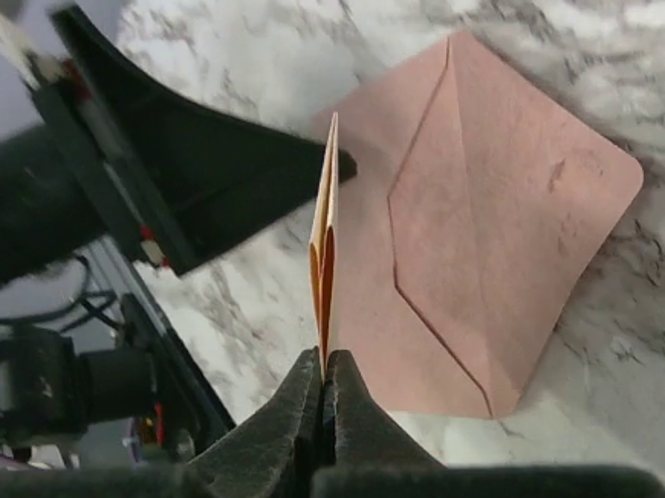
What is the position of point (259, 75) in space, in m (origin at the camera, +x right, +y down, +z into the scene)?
(-0.047, -0.112, 0.396)

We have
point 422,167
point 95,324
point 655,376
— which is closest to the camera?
point 655,376

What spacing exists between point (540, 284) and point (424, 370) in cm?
7.4

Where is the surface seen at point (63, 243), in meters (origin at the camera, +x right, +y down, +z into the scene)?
(-0.114, -0.002, 0.258)

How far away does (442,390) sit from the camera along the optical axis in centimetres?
26.4

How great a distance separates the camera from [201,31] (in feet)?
1.523

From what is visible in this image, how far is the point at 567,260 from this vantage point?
8.57 inches

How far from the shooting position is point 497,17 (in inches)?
9.60

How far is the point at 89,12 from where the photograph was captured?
636mm

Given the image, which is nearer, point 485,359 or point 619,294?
point 619,294

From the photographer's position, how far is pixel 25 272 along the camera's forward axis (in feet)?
0.854

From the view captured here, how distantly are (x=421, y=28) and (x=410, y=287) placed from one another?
0.392 feet

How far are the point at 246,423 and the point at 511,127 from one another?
0.600 ft

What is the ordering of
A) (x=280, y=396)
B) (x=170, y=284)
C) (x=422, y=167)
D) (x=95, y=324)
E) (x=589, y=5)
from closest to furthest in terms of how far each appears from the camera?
1. (x=280, y=396)
2. (x=589, y=5)
3. (x=422, y=167)
4. (x=170, y=284)
5. (x=95, y=324)

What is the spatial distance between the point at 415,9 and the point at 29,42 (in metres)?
0.164

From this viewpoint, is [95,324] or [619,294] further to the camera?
[95,324]

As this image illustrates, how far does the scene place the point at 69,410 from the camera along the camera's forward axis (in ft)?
1.514

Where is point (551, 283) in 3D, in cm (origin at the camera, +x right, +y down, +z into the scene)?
(8.3, 1.3, 22.3)

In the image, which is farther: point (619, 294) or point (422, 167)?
point (422, 167)

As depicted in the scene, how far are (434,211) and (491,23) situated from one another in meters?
0.081

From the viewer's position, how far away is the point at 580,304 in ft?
0.702

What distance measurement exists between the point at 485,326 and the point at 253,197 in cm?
10.8

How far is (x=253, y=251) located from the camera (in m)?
0.405
